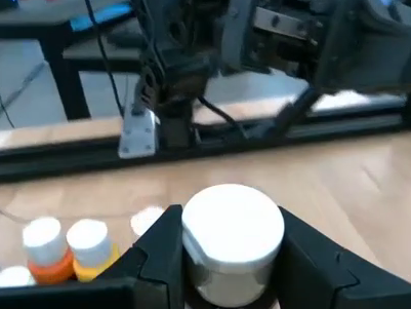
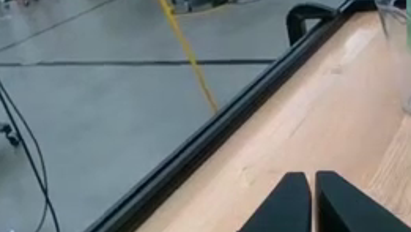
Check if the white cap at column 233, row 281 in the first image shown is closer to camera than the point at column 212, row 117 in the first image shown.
yes
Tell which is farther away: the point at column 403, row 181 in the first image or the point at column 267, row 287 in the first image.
the point at column 403, row 181 in the first image
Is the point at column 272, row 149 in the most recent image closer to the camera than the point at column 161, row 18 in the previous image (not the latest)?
no
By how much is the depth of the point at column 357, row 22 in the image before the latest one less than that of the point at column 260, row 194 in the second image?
0.232 meters
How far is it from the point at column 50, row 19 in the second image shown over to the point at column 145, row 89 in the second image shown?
~2.981 meters
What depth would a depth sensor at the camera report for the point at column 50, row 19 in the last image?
~5.886 meters
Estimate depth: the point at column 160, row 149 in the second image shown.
~2.550 meters
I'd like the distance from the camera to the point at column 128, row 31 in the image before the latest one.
~0.832 meters
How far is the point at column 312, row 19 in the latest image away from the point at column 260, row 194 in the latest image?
~0.442 meters
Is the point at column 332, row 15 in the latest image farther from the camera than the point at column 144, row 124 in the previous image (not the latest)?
yes
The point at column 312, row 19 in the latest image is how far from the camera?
~0.789 meters
